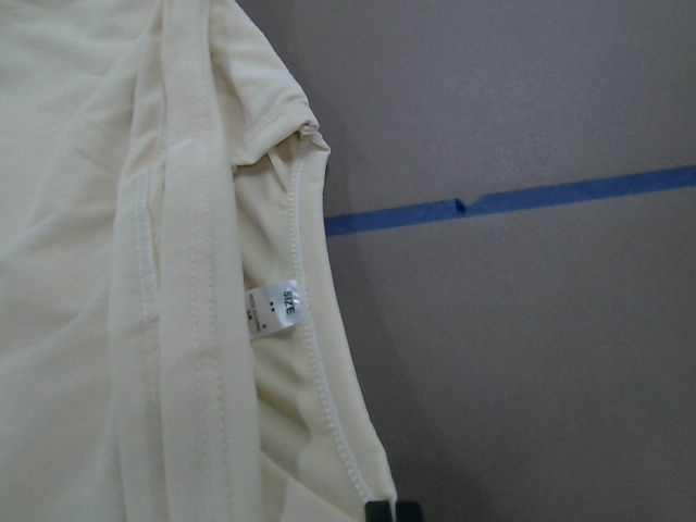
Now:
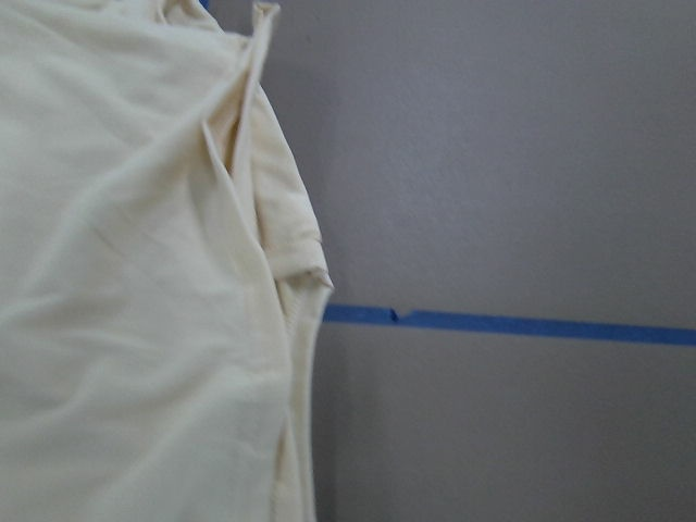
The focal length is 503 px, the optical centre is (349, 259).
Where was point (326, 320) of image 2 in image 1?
[381, 227]
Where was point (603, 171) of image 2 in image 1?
out of view
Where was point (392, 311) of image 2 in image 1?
[456, 202]
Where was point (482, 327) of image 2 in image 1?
[574, 197]
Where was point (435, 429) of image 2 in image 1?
[538, 323]
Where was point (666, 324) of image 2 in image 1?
out of view
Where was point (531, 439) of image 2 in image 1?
[670, 315]
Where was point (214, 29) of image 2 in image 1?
out of view
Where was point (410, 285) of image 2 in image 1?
[474, 169]
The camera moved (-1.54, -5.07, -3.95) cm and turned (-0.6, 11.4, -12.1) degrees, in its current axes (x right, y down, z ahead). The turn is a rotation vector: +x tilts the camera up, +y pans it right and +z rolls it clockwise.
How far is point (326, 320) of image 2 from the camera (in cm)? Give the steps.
Same point in image 1: (381, 227)
Lens distortion: small
Corrected for the turn = (381, 227) rotated by (0.6, -11.4, 12.1) degrees = (288, 218)
Disparity in y = 218 - 320 = -102 px
Pixels from centre = 218 - 259 = -41 px
Depth = (focal length × move down - pixels from centre × move ahead) / disparity = (503 × (-5.07) - (-41) × (-3.95)) / (-102) = (-2550.21 - 161.95) / (-102) = -2712.16 / (-102) = 26.6 cm
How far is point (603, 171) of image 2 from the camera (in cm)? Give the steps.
Same point in image 1: out of view, so can't triangulate
Depth by eye ≈ 32.9 cm
